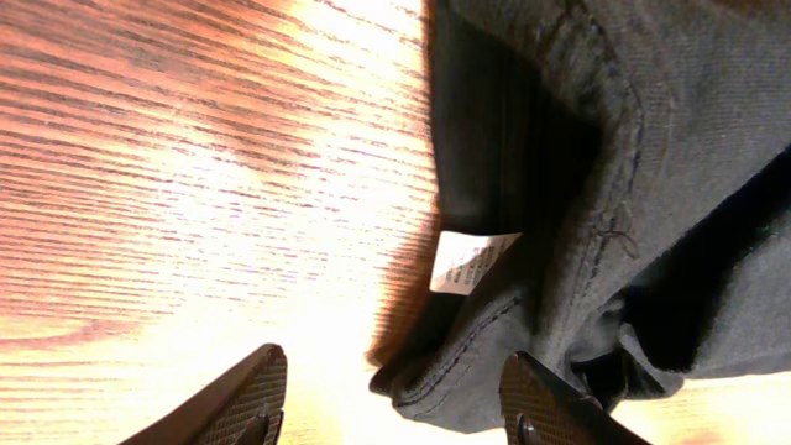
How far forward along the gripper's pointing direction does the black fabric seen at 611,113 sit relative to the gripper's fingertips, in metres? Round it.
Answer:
0.03m
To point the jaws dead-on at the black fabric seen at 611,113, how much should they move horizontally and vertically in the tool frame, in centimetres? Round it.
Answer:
5cm right, 5cm up
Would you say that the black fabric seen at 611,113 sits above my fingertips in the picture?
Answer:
yes
